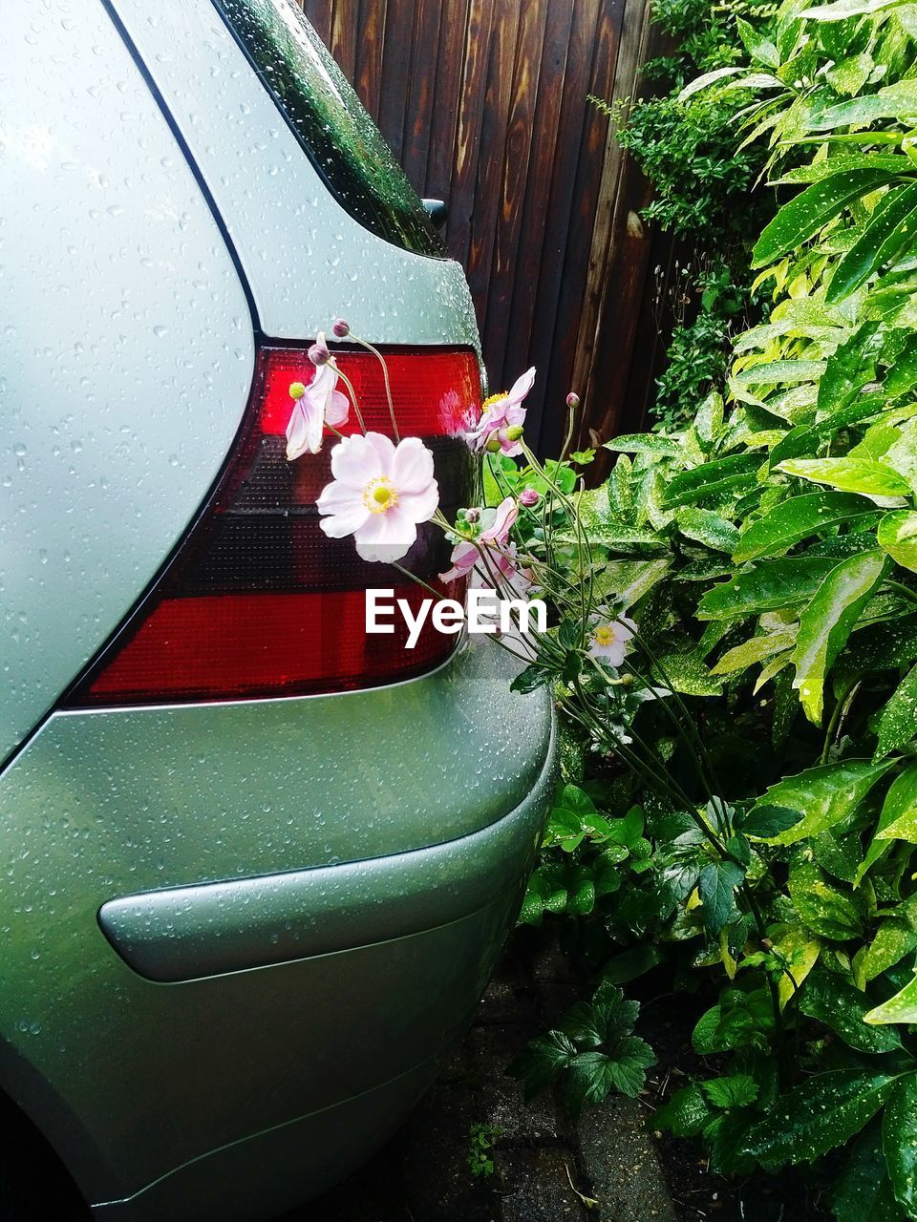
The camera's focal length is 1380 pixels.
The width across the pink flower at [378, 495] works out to 6.9 cm.
